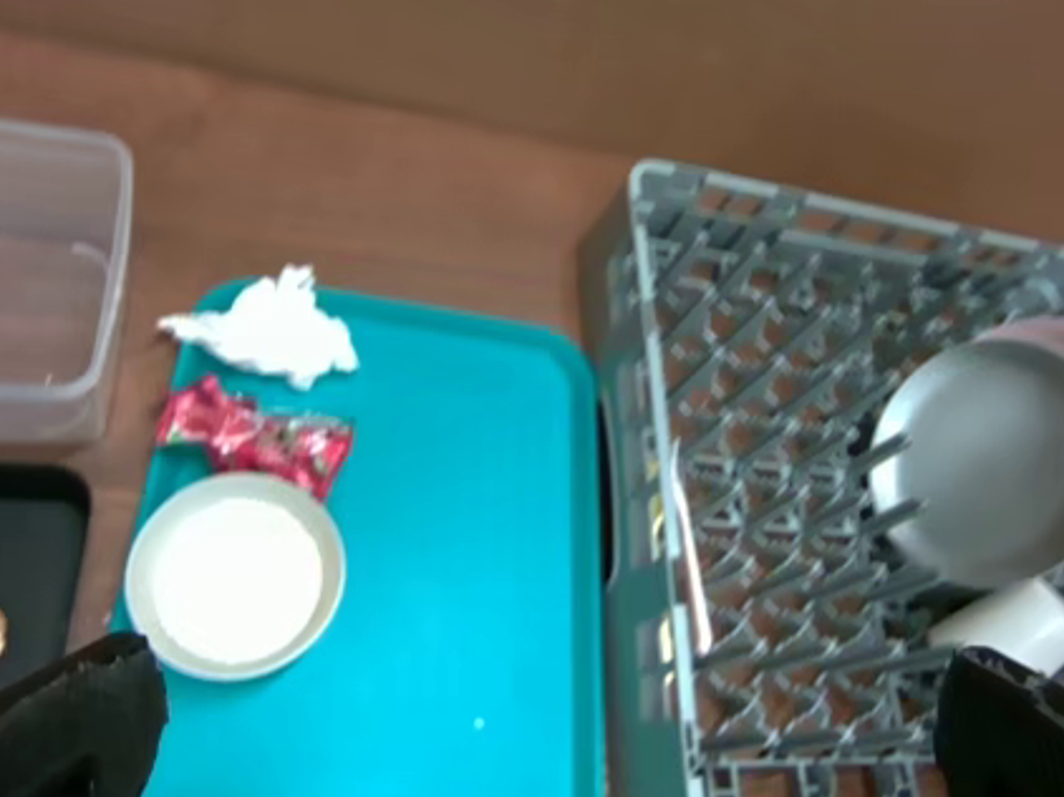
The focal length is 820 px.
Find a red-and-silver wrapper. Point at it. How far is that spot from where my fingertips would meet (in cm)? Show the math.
Where the fingertips would meet: at (543, 678), depth ≈ 9.5 cm
Red-and-silver wrapper: at (293, 447), depth ≈ 51.7 cm
Forward = object depth - fingertip depth = 51.7 - 9.5 = 42.2 cm
Right of the fingertips ≈ -16.2 cm
Down from the fingertips ≈ 0.4 cm
Total distance = √(forward² + right² + down²) = √(42.2² + (-16.2)² + 0.4²) = 45.2 cm
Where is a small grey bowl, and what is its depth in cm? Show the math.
Pixel: (260, 488)
Opposite edges: (163, 505), (305, 647)
Size in the image = √((305 - 163)² + (647 - 505)²) = 201 px
Real size ≈ 12.0 cm
Depth = focal length × real size / size in the image = 820 × 12.0 / 201 = 49.0 cm
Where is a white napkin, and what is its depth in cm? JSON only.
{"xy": [273, 336], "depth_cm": 56.0}
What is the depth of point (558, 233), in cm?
73.1
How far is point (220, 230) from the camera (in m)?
0.627
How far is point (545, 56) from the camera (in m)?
0.701
